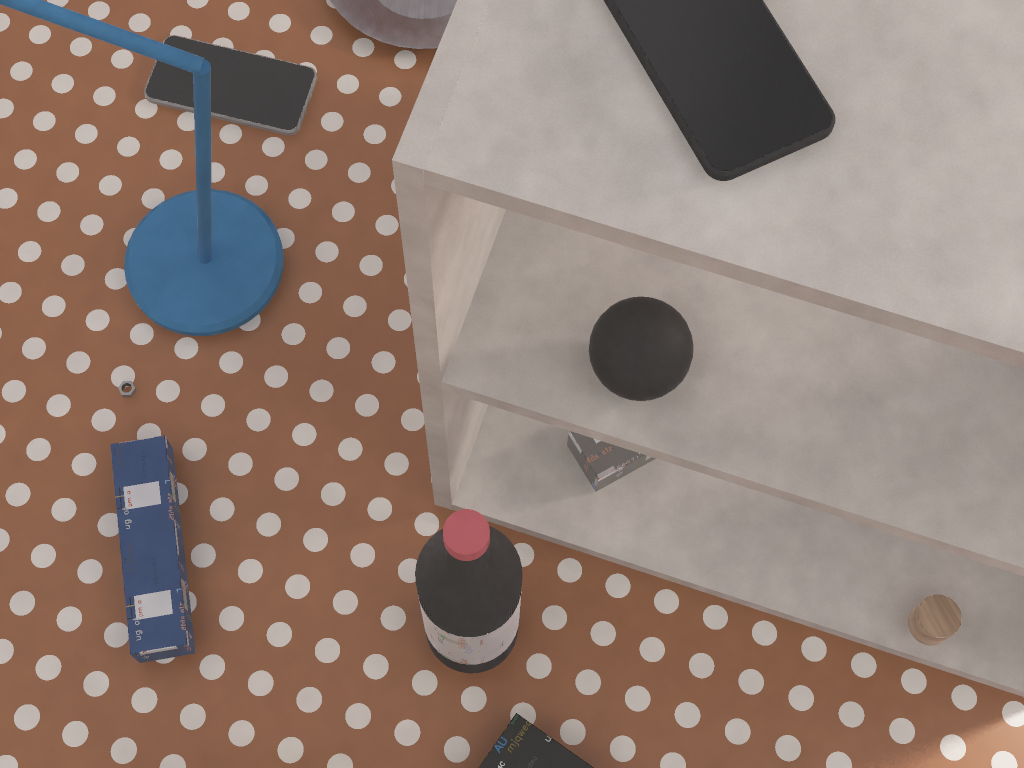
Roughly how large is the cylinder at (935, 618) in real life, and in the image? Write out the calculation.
Real size ≈ 4.2 cm
Edge pixels: (914, 637), (954, 603)
Size in the image = √((954 - 914)² + (637 - 603)²) = 52 px
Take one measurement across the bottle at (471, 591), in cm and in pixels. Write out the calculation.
Real size ≈ 7.3 cm
Edge pixels: (417, 591), (521, 591)
Size in the image = 521 - 417 = 104 px
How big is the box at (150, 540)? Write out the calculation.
Real size ≈ 18.2 cm
Edge pixels: (140, 439), (163, 658)
Size in the image = √((163 - 140)² + (658 - 439)²) = 220 px
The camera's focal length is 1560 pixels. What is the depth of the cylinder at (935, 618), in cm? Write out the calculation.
Distance from the camera = focal length · real size / size in the image = 1560 · 4.2 / 52 = 126.0 cm
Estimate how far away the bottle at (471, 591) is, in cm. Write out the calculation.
Distance from the camera = focal length · real size / size in the image = 1560 · 7.3 / 104 = 109.5 cm
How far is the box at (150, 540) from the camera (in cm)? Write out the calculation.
Distance from the camera = focal length · real size / size in the image = 1560 · 18.2 / 220 = 129.1 cm
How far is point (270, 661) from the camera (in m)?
1.26
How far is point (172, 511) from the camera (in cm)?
127.0
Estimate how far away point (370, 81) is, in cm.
145.4
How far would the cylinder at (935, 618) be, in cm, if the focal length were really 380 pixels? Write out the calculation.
Distance from the camera = focal length · real size / size in the image = 380 · 4.2 / 52 = 30.7 cm
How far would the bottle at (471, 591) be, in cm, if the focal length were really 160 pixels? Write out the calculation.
Distance from the camera = focal length · real size / size in the image = 160 · 7.3 / 104 = 11.2 cm
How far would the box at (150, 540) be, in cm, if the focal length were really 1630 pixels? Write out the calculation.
Distance from the camera = focal length · real size / size in the image = 1630 · 18.2 / 220 = 134.8 cm
